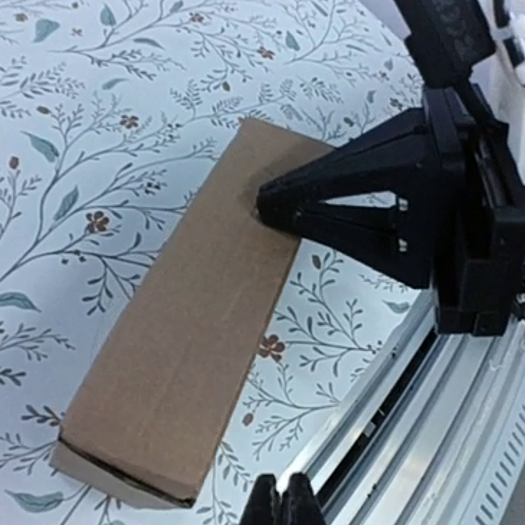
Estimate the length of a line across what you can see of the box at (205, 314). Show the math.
True size ≈ 4.9 cm
Endpoints: (139, 286), (259, 338)
Size in pixels = √((259 - 139)² + (338 - 286)²) = 131 px
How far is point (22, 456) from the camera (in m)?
0.20
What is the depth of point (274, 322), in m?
0.31
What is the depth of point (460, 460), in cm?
32.3
